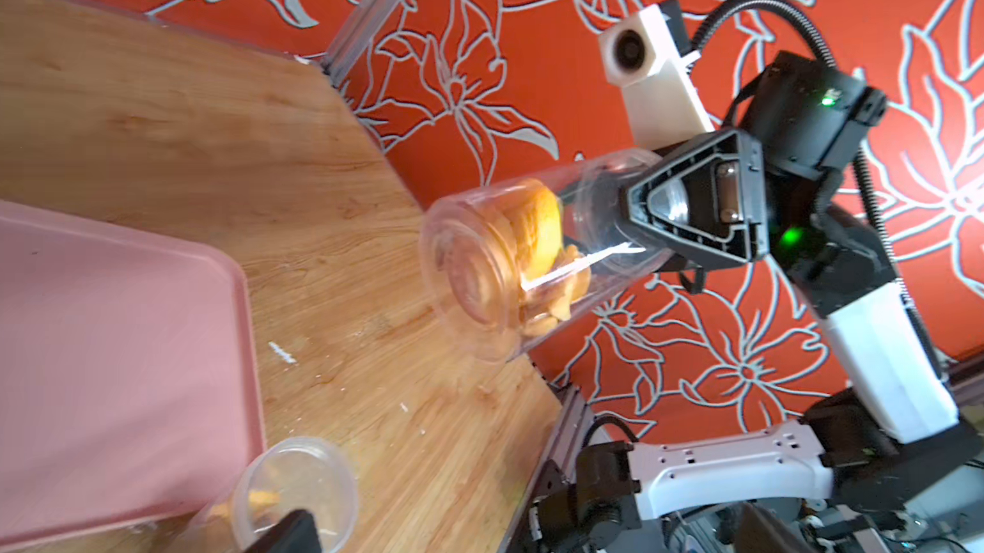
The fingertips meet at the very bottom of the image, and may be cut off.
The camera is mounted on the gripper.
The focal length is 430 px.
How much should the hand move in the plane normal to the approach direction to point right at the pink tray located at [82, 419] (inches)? Left 11.2 inches, then down 4.3 inches.
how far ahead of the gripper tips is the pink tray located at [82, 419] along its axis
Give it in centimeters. 14.9 centimeters.
